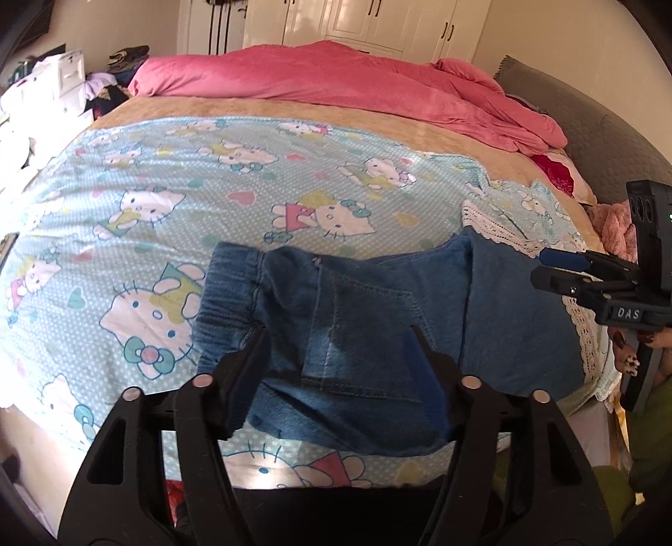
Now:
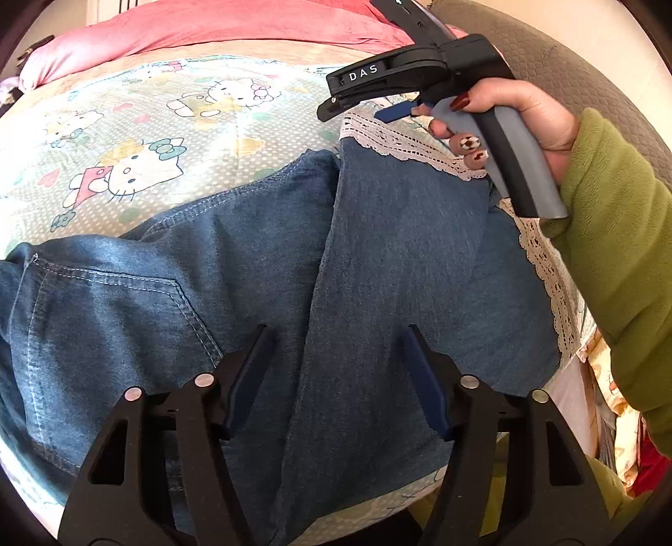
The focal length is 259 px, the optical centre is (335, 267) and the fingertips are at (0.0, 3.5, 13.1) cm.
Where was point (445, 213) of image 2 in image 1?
[521, 279]
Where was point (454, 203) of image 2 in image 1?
[526, 272]
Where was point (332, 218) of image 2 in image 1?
[469, 275]
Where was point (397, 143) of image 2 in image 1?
[493, 230]
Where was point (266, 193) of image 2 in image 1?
[440, 256]
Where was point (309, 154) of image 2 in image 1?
[458, 238]
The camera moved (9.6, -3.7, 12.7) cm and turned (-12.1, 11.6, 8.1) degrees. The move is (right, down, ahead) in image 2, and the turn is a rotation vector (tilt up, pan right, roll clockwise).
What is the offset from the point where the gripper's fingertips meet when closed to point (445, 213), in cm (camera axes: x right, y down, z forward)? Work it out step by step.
Same point in image 1: (521, 279)
Lens distortion: too large to triangulate
Estimated depth ≈ 20.0 cm
Right of the camera ≈ 9.2 cm
Down from the camera ≈ -4.6 cm
From the fingertips = (right, down, depth) - fingertips = (9.2, -4.6, 20.0) - (0.0, 3.5, 13.1) = (9.2, -8.1, 6.9) cm
Between the fingers? no
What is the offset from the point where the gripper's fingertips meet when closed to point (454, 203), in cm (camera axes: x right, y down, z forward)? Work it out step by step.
Same point in image 1: (526, 272)
Lens distortion: too large to triangulate
Estimated depth ≈ 21.1 cm
Right of the camera ≈ 10.7 cm
Down from the camera ≈ -5.9 cm
From the fingertips = (right, down, depth) - fingertips = (10.7, -5.9, 21.1) - (0.0, 3.5, 13.1) = (10.7, -9.4, 8.0) cm
Between the fingers? no
